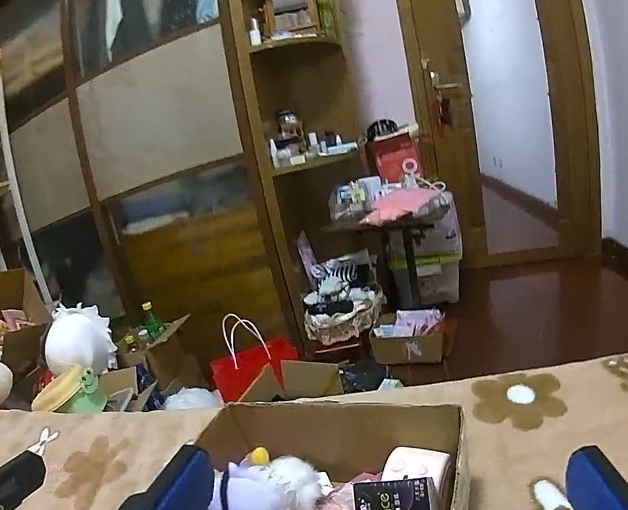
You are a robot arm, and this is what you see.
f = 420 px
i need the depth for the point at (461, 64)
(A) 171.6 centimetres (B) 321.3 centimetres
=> (A)
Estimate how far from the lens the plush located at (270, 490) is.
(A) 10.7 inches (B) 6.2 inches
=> (A)
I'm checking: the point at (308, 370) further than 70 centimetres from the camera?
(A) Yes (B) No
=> (A)
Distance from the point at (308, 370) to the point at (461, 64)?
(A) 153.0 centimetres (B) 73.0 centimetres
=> (A)
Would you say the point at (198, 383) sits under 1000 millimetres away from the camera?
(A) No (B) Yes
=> (A)
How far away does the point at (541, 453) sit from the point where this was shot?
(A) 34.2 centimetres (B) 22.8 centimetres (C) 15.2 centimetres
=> (A)
